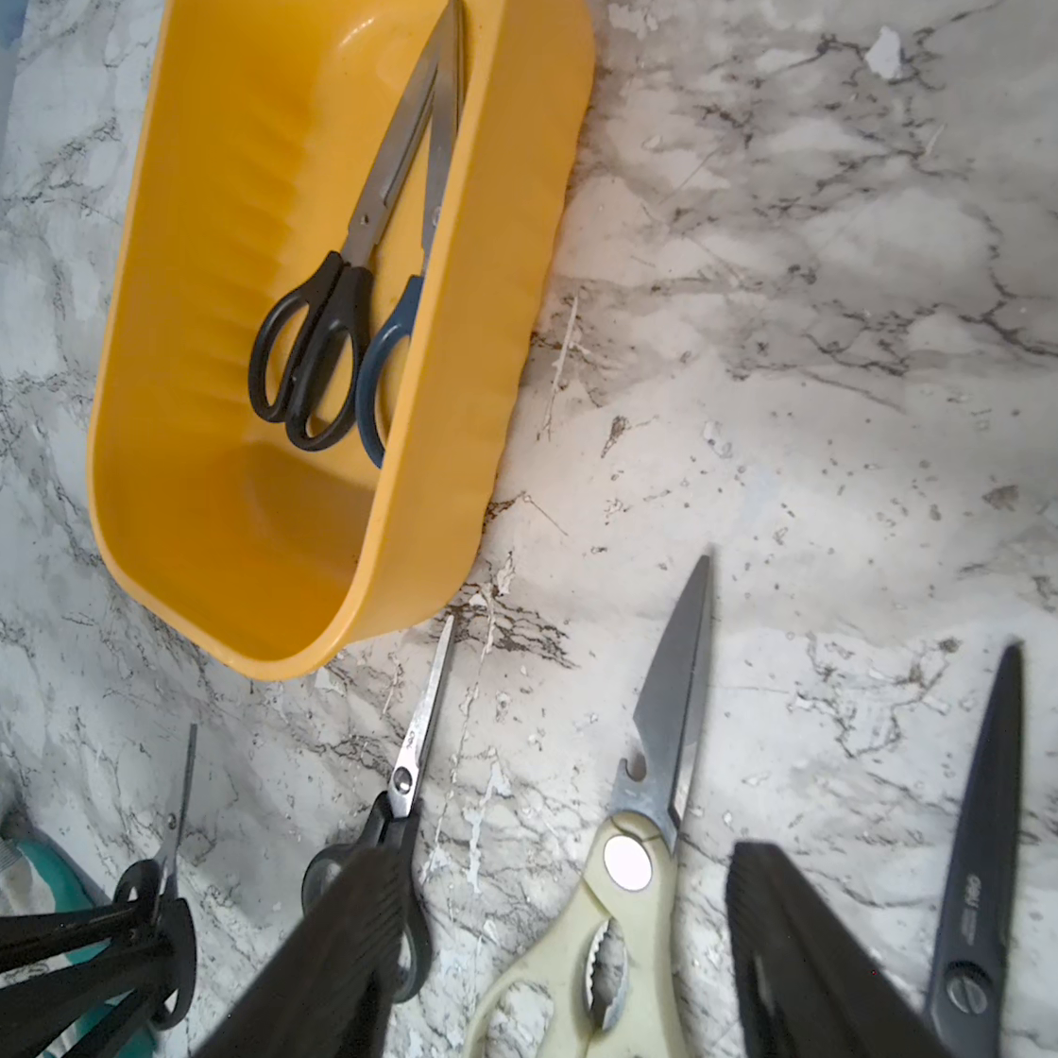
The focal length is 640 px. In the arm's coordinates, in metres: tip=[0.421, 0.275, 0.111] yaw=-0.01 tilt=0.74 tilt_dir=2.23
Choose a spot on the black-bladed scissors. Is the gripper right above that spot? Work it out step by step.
Black-bladed scissors: pixel (337, 292)
Spot straight below the gripper: (725, 743)
Error right in the image: about -0.139 m
Error up in the image: about 0.148 m
Image right, in the arm's axes = (cos(yaw), sin(yaw)) = (cos(-0.01), sin(-0.01)) = (1.000, -0.010)
Image up, in the arm's axes = (-sin(yaw), cos(yaw)) = (0.010, 1.000)
Move = error right * image right + error up * image up = -0.139 * (1.000, -0.010) + 0.148 * (0.010, 1.000) = (-0.138, 0.149) m
Target = tip + move = (0.421, 0.275) + (-0.138, 0.149) = (0.283, 0.424) m
Length of the move = sqrt((-0.138)^2 + 0.149^2) = 0.203 m
Lined up (within 0.02 m)? 0.203 >= 0.02, so no
